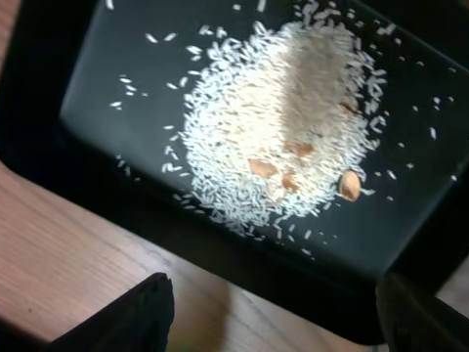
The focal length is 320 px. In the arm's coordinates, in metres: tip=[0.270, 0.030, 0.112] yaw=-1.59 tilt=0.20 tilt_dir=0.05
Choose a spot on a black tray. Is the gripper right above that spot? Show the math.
Black tray: at (26, 127)
Going straight down, the gripper lands at: (274, 183)
Error right in the image ≈ -0.149 m
Error up in the image ≈ 0.036 m
Image right, in the arm's axes = (cos(yaw), sin(yaw)) = (cos(-1.59), sin(-1.59)) = (-0.019, -1.000)
Image up, in the arm's axes = (-sin(yaw), cos(yaw)) = (1.000, -0.019)
Move = error right × image right + error up × image up = -0.149 × (-0.019, -1.000) + 0.036 × (1.000, -0.019) = (0.039, 0.148) m
New position = tip + move = (0.270, 0.030) + (0.039, 0.148) = (0.309, 0.178) m
Distance to move = √(0.039² + 0.148²) = 0.153 m
Lined up (within 0.02 m)? 0.153 ≥ 0.02, so no
